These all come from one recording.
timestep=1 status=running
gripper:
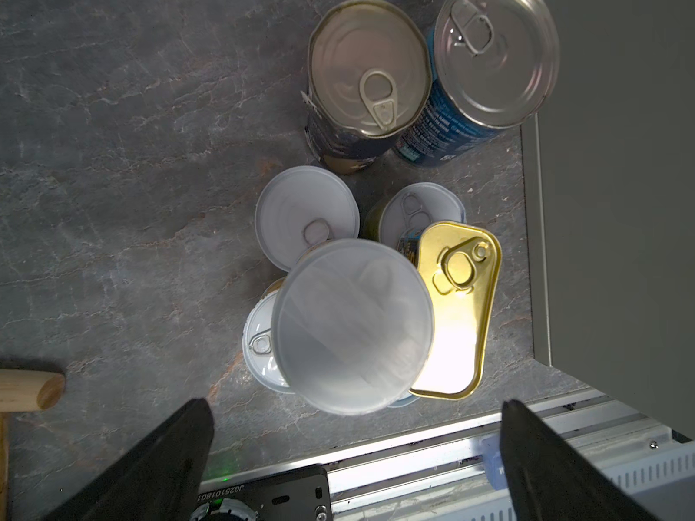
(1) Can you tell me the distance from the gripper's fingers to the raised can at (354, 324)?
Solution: 39 millimeters
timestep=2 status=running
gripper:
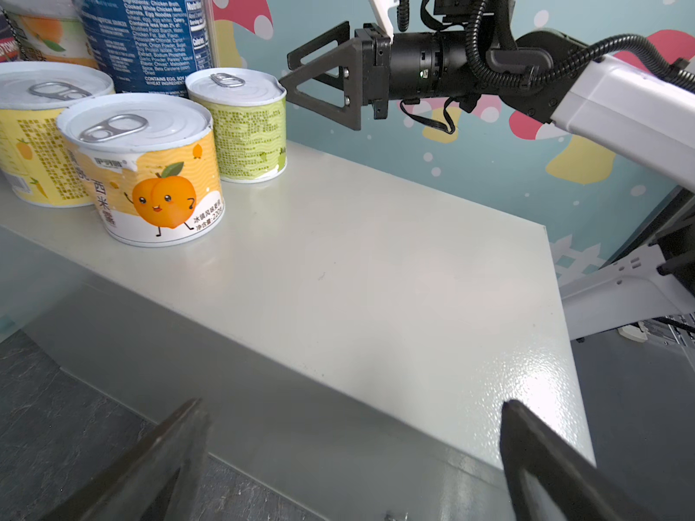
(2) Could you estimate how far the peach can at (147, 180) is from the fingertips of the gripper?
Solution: 153 millimeters
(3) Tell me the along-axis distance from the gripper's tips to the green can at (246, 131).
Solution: 176 millimeters
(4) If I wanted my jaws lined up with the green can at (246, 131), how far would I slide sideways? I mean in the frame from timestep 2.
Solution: Left by 77 millimeters
